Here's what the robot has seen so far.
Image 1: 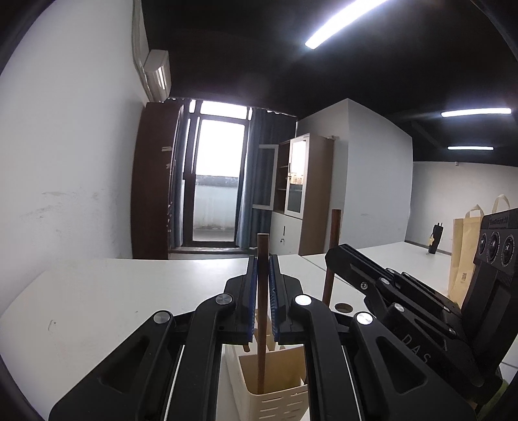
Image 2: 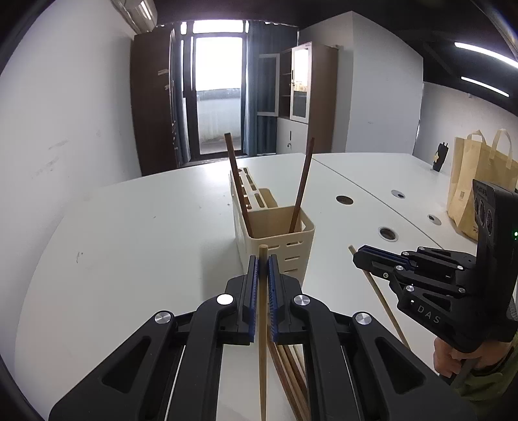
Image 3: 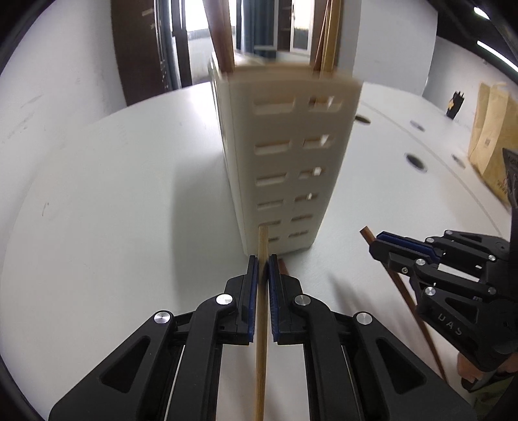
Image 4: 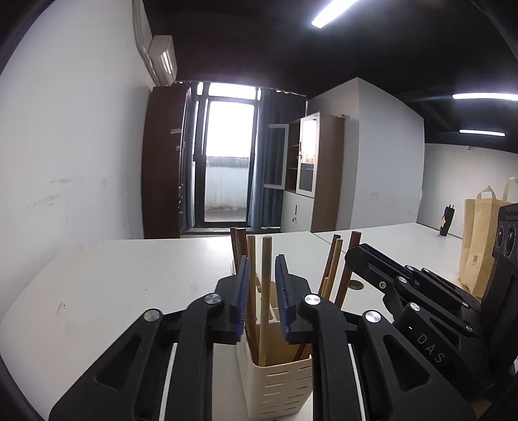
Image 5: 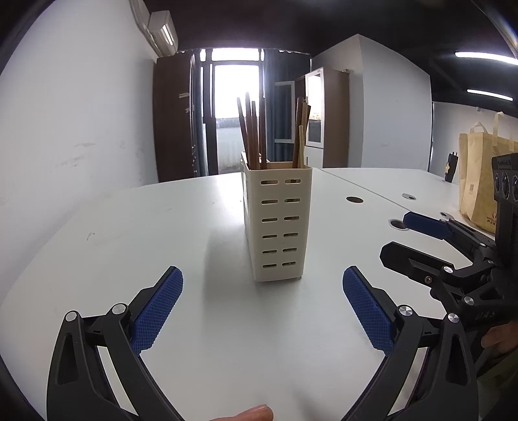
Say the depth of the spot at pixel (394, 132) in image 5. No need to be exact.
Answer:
2.1 m
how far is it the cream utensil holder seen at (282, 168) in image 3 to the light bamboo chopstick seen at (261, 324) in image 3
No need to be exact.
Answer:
0.1 m
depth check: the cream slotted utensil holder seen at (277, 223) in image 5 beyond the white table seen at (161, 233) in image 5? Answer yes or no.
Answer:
no
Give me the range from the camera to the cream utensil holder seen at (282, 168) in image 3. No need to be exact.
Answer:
0.1 m
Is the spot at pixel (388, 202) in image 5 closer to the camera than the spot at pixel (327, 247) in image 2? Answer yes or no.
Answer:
no
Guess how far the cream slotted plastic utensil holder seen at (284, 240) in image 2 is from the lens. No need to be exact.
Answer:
0.2 m
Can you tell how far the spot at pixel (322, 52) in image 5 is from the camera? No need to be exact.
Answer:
2.3 m
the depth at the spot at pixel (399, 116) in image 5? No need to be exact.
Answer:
2.0 m
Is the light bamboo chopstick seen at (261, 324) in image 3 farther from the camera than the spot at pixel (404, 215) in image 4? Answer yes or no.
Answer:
no
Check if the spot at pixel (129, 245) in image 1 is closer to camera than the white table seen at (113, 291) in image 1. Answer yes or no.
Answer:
no
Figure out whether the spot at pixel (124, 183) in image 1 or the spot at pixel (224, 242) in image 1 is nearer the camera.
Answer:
the spot at pixel (124, 183) in image 1
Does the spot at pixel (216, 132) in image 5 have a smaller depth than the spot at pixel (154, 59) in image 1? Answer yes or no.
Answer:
no
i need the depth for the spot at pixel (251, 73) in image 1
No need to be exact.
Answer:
2.3 m
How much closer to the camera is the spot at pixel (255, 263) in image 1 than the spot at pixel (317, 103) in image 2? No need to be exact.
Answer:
1.9 m
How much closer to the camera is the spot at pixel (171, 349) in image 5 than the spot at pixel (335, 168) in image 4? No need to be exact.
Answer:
2.1 m
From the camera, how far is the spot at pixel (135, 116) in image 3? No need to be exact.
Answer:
0.5 m
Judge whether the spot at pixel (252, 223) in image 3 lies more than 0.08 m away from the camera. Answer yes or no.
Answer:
yes
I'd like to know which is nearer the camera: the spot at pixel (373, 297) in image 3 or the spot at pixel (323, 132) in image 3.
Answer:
the spot at pixel (323, 132) in image 3
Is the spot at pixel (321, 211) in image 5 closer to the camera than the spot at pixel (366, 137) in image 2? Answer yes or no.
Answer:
yes
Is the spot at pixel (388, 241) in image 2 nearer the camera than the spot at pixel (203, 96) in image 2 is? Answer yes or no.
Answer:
yes
